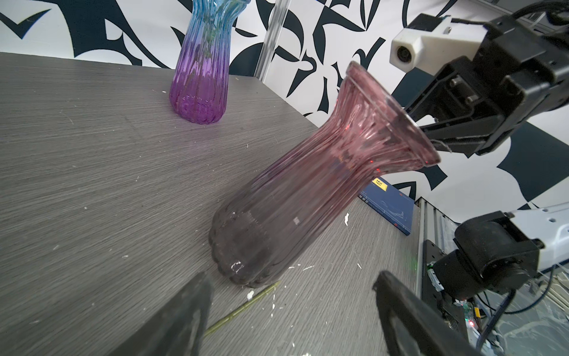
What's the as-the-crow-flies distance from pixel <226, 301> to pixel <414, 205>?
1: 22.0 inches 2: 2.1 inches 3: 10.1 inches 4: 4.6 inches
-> 1: 22.0 inches
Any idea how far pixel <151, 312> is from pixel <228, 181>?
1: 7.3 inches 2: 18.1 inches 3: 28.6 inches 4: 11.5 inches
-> 1: 7.3 inches
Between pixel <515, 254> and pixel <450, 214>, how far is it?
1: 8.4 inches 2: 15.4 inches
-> 2: 15.4 inches
